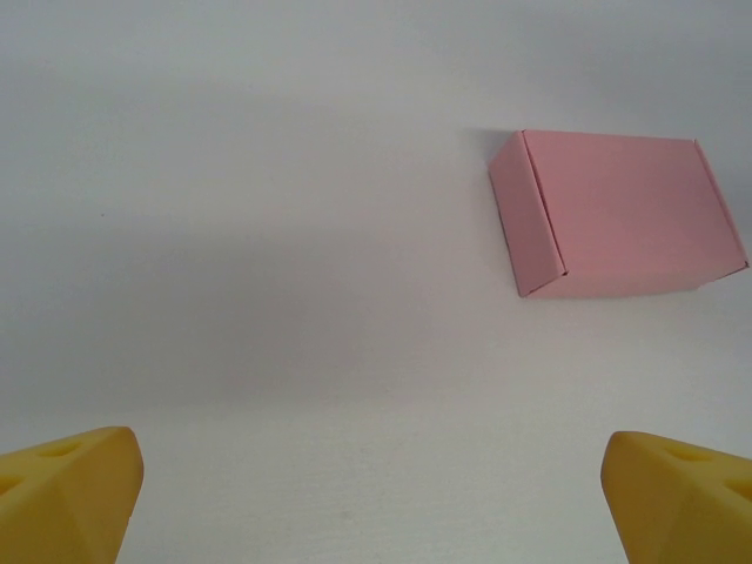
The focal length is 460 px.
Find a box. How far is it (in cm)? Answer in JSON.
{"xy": [617, 212], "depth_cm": 28.6}
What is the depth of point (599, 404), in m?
0.288
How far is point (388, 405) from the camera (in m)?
0.253
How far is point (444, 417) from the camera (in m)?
0.259
